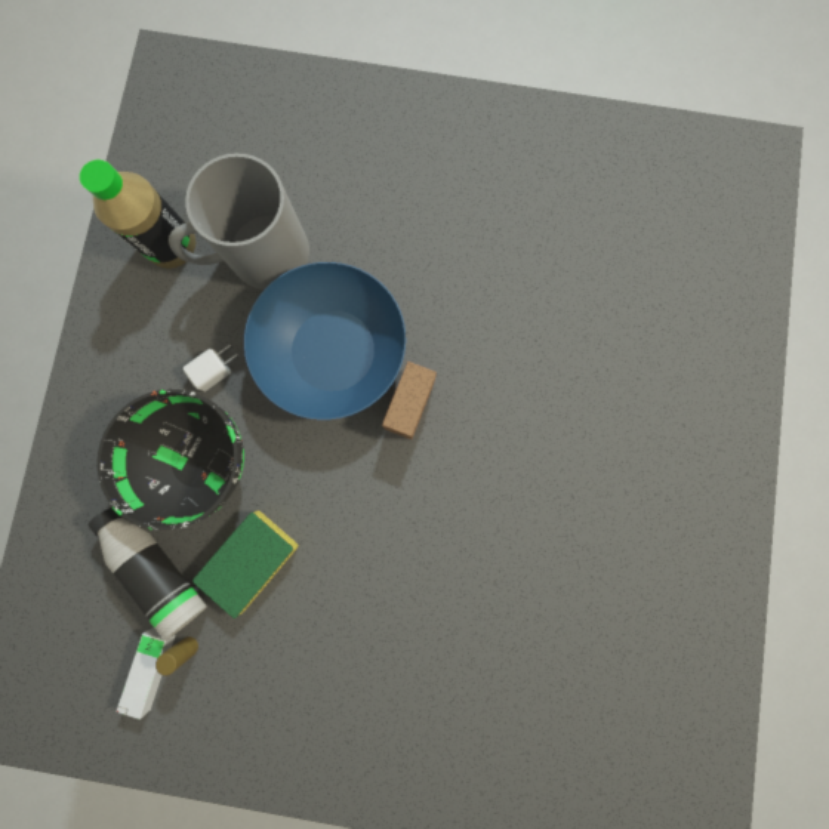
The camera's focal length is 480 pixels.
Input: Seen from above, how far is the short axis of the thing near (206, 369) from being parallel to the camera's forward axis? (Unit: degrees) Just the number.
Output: 37
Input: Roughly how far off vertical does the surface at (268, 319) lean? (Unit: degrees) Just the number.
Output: 37
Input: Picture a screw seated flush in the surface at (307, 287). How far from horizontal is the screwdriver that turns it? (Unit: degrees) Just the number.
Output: 39
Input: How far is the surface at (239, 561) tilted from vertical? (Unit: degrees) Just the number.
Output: 90
